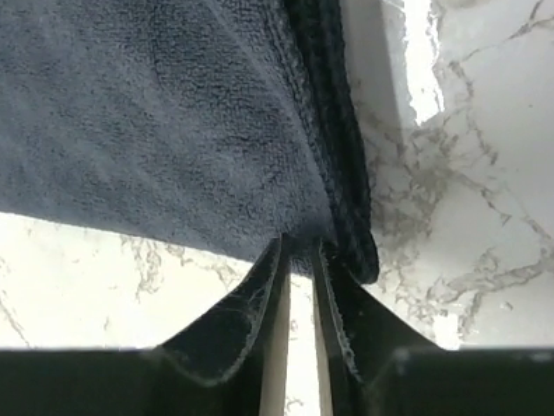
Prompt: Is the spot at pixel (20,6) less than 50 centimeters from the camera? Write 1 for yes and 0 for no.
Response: 1

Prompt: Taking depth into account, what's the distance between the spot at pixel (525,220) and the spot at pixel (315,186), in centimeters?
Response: That's roughly 5.3 centimeters.

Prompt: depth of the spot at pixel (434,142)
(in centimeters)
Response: Somewhere near 13.4 centimeters.

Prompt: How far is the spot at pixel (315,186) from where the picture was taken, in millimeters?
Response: 147 millimeters.

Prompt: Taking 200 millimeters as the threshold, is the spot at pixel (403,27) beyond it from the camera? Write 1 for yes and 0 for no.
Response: 0

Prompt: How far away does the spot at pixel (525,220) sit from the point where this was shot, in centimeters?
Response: Maybe 12.9 centimeters.

